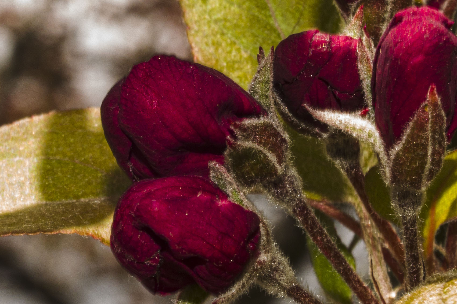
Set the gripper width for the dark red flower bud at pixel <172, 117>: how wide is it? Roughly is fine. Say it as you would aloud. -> one centimetre
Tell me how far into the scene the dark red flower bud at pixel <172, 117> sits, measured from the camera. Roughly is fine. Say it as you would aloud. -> seven centimetres
